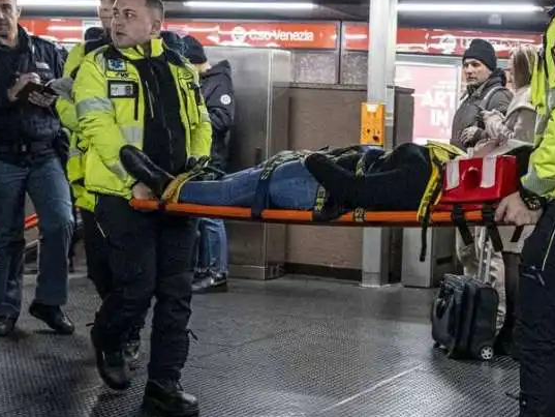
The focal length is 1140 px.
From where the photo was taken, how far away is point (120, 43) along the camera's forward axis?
15.0 feet

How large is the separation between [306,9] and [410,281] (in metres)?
7.22

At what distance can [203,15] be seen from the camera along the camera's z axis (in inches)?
637

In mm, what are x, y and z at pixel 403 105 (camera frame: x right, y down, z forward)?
(1068, -875, 9634)

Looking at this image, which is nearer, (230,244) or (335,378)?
(335,378)

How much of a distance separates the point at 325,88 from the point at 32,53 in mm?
3635

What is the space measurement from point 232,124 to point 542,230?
5.57 meters

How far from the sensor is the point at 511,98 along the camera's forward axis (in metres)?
6.56

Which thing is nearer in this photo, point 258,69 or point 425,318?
point 425,318

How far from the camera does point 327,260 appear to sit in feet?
31.3

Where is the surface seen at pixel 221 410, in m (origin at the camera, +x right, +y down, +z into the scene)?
(-0.23, 0.85, 4.85)

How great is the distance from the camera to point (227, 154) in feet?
30.9

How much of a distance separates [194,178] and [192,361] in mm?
1685

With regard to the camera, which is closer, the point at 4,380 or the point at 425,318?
the point at 4,380

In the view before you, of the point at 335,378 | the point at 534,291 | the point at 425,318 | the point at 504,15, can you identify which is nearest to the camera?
the point at 534,291

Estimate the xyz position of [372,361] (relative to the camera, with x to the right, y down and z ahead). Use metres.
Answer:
(0.50, 0.81, 6.03)

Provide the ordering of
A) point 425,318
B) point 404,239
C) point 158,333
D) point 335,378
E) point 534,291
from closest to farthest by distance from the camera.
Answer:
point 534,291 → point 158,333 → point 335,378 → point 425,318 → point 404,239

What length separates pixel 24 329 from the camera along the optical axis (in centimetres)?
665

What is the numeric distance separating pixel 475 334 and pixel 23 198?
2608 mm

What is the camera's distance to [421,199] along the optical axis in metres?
4.06

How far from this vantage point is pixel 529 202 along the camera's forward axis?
3584 millimetres

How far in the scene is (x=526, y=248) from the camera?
3.54 m

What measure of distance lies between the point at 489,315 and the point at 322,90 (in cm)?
394
